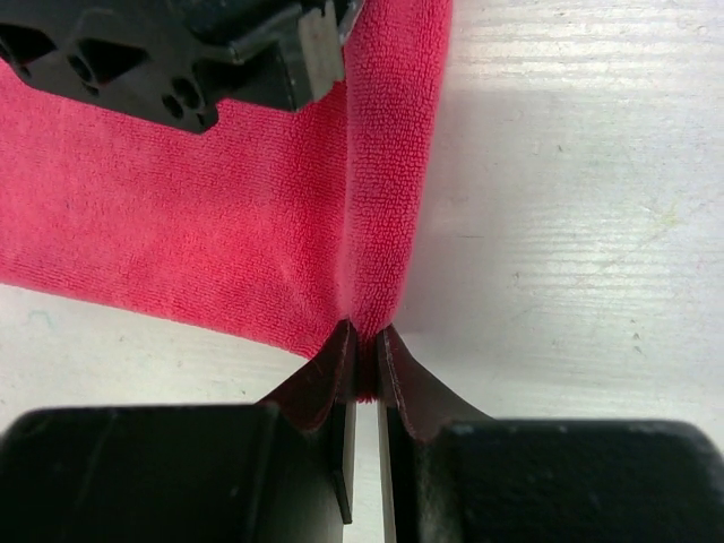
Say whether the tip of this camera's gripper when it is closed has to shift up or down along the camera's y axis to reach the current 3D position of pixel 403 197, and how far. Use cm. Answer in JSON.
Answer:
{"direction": "up", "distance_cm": 4.2}

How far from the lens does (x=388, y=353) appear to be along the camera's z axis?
4.38 inches

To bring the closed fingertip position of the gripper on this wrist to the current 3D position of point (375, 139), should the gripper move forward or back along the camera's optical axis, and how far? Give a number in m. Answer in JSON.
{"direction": "back", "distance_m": 0.023}

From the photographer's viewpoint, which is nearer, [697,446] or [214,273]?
[697,446]

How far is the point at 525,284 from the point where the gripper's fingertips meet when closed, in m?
0.056

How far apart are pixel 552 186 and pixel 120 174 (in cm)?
15.2

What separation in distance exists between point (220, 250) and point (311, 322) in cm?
4.3

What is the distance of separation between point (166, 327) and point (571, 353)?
16.4 centimetres

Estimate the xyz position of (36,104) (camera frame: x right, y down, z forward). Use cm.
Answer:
(-11.9, -6.2, 15.6)

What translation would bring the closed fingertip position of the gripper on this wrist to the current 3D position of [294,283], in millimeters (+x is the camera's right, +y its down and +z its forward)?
(-25, -16, 7)

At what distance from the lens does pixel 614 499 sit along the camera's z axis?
0.098 feet

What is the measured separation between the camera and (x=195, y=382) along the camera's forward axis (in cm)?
20.0

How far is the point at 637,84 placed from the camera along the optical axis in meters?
0.125

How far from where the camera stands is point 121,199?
0.166m

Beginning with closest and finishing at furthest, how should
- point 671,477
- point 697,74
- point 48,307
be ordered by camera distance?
1. point 671,477
2. point 697,74
3. point 48,307

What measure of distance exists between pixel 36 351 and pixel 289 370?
0.134 metres

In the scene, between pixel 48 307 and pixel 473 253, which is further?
pixel 48 307

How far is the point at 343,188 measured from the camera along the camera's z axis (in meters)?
0.144

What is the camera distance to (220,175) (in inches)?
6.03

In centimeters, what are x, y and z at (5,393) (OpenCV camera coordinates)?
(-19.4, 6.1, 23.3)

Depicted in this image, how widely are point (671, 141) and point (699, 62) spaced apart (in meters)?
0.021

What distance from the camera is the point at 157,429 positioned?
0.033 m

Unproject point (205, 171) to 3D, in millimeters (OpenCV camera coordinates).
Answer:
(-58, -37, 154)

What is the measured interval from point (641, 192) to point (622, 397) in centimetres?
7.3

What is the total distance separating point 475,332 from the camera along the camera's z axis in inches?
6.35

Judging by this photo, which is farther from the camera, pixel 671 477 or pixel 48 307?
pixel 48 307

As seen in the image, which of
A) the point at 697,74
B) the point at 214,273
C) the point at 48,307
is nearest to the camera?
the point at 697,74
